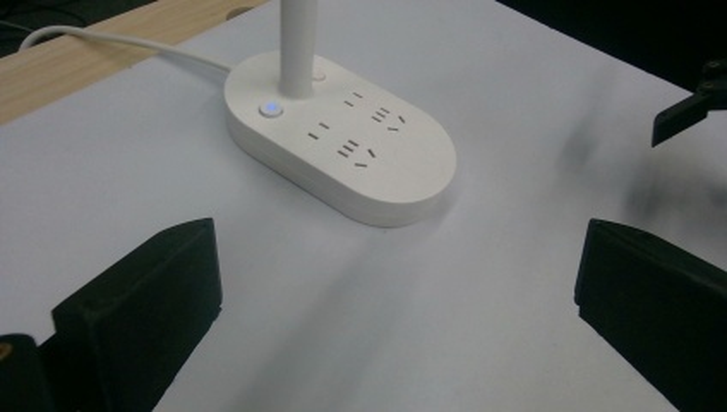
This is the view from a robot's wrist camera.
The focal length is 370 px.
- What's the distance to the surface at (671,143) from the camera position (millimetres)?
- 369 mm
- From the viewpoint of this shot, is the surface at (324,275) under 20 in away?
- yes
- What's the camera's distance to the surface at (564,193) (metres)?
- 0.305 m
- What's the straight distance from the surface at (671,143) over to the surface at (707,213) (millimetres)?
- 85 mm
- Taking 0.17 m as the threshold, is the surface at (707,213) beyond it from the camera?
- yes
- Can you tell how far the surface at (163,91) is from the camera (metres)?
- 0.290 m
